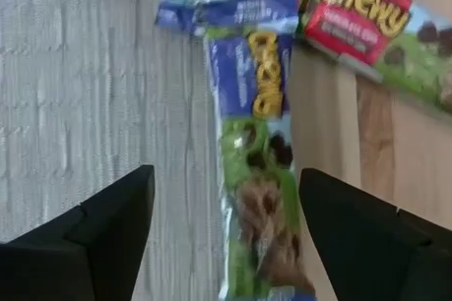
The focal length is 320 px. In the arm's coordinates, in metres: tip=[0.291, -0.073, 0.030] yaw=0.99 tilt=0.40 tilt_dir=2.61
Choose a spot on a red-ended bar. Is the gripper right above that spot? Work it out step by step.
Red-ended bar: at (400, 47)
Going straight down, the gripper lands at: (233, 182)
Gap right in the picture: about 0.065 m
Gap up in the picture: about 0.051 m
Picture right, in the arm's axes = (cos(yaw), sin(yaw)) = (cos(0.99), sin(0.99)) = (0.549, 0.836)
Picture up, in the arm's axes = (-sin(yaw), cos(yaw)) = (-0.836, 0.549)
Move = gap right * picture right + gap up * picture up = 0.065 * (0.549, 0.836) + 0.051 * (-0.836, 0.549) = (-0.007, 0.082) m
New position = tip + move = (0.291, -0.073) + (-0.007, 0.082) = (0.284, 0.009) m
Distance to move = sqrt((-0.007)^2 + 0.082^2) = 0.082 m
Lined up (within 0.02 m)? 0.082 >= 0.02, so no
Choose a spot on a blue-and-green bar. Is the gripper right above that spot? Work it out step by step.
Blue-and-green bar: at (257, 136)
Going straight down, the gripper lands at: (233, 182)
Gap right in the picture: about 0.009 m
Gap up in the picture: about 0.017 m
Picture right, in the arm's axes = (cos(yaw), sin(yaw)) = (cos(0.99), sin(0.99)) = (0.549, 0.836)
Picture up, in the arm's axes = (-sin(yaw), cos(yaw)) = (-0.836, 0.549)
Move = gap right * picture right + gap up * picture up = 0.009 * (0.549, 0.836) + 0.017 * (-0.836, 0.549) = (-0.009, 0.017) m
New position = tip + move = (0.291, -0.073) + (-0.009, 0.017) = (0.282, -0.056) m
Distance to move = sqrt((-0.009)^2 + 0.017^2) = 0.019 m
Lined up (within 0.02 m)? 0.019 < 0.02, so yes
